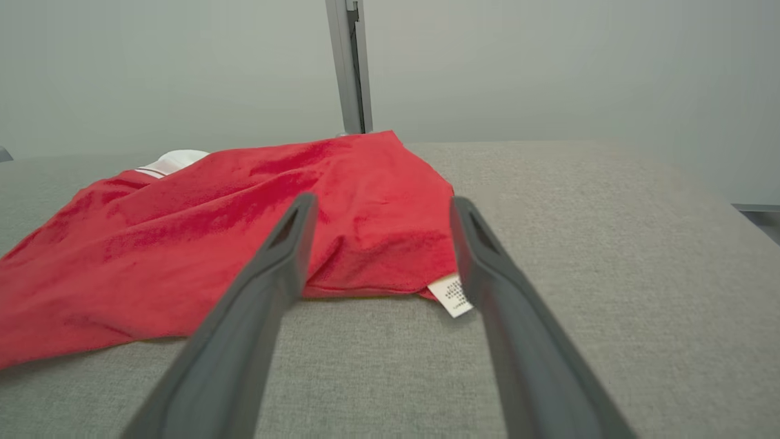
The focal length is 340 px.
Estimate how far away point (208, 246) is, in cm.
26.9
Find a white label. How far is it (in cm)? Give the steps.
Pixel: (445, 288)
Endpoints: (441, 278), (459, 314)
Span in pixels = √((459 - 441)² + (314 - 278)²) = 40 px
Real span ≈ 2.6 cm
Depth = focal length × real span / span in pixels = 340 × 2.6 / 40 = 22.1 cm
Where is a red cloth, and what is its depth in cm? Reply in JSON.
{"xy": [116, 277], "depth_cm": 23.2}
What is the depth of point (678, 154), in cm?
70.0
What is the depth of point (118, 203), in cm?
30.4
